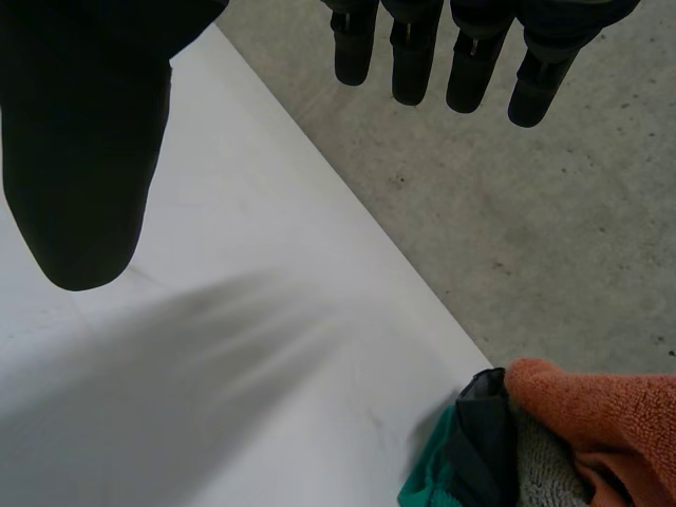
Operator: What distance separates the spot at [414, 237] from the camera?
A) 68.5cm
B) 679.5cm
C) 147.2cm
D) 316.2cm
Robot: A
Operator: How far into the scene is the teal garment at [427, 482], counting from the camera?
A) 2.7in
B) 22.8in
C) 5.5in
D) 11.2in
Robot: D
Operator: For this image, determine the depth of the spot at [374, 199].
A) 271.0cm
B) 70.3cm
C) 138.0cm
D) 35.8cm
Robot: B
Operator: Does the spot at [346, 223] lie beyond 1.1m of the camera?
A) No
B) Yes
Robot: A
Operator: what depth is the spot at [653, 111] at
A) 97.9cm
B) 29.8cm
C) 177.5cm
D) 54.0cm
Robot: D
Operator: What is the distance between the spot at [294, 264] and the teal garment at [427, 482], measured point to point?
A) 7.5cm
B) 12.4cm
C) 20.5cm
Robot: C
